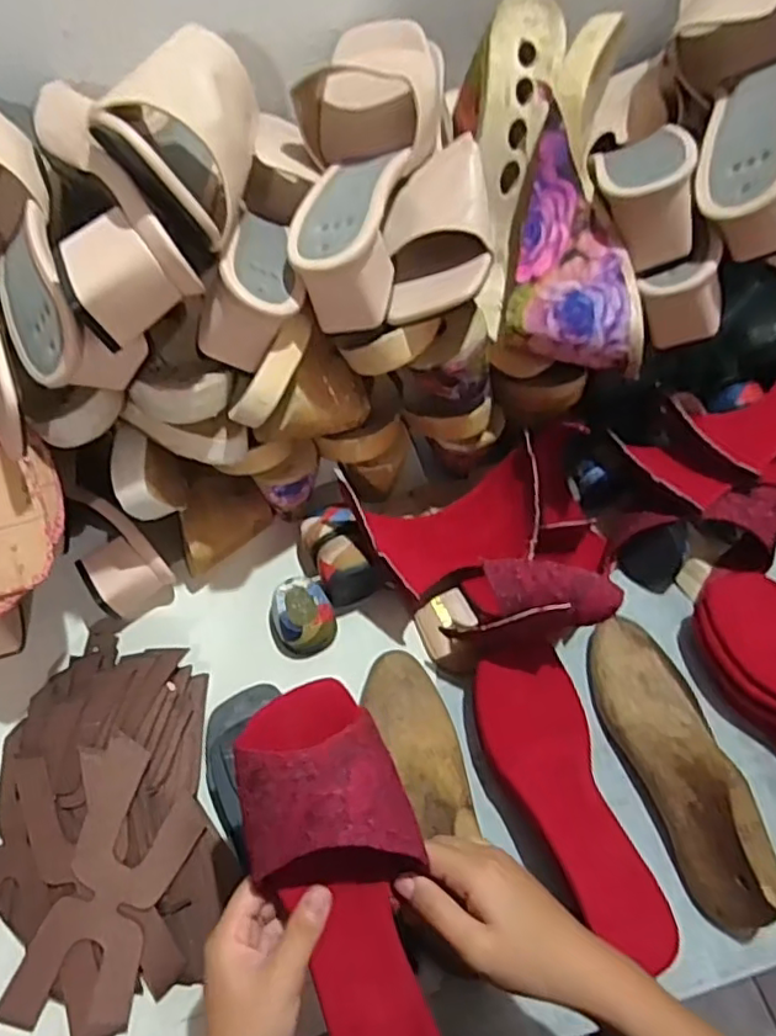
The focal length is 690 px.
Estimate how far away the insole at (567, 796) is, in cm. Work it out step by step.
Opposite edges: (511, 650), (650, 974)
Actual size ≈ 25.4 cm
Apparent size = √((650 − 511)² + (974 − 650)²) = 353 px
Distance from the camera = focal length × actual size ÷ apparent size = 690 × 25.4 ÷ 353 = 49.6 cm
